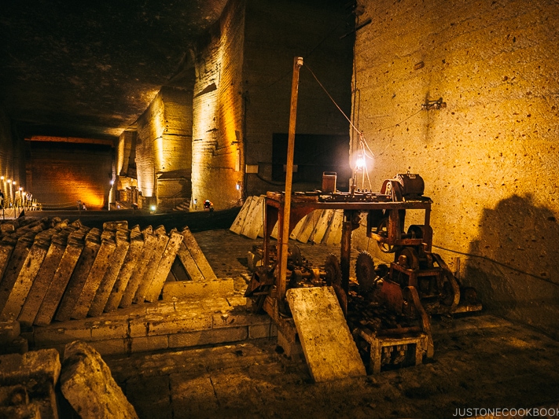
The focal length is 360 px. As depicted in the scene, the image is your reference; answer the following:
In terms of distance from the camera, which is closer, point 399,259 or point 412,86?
point 399,259

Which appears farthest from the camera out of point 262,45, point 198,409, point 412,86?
point 262,45

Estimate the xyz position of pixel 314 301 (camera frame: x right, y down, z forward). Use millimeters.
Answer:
(395, 1048, 4145)

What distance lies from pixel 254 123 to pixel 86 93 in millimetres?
12995

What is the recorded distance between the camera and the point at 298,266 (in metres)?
5.35

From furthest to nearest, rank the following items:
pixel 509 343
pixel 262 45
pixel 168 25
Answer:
pixel 168 25, pixel 262 45, pixel 509 343

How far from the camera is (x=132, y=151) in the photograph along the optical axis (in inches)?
1139

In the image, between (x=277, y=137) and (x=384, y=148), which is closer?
(x=384, y=148)

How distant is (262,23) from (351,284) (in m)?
10.1

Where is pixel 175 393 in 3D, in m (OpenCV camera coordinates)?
(-0.96, 1.70, 3.35)

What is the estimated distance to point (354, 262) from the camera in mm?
7691

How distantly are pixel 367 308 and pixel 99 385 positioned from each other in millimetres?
3202

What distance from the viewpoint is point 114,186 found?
32.9 metres

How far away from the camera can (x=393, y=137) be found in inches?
293

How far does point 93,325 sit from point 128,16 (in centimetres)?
1366

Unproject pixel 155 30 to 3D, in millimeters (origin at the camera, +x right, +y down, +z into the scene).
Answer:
(-5212, -7525, 15200)

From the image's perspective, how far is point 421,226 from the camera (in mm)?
4976

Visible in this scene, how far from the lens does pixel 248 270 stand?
7.39 m

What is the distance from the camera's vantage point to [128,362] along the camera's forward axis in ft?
13.2

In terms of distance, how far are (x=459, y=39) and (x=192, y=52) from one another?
48.2ft

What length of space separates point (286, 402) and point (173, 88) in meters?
19.0

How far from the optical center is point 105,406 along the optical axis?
260 cm

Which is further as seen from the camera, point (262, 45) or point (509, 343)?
point (262, 45)
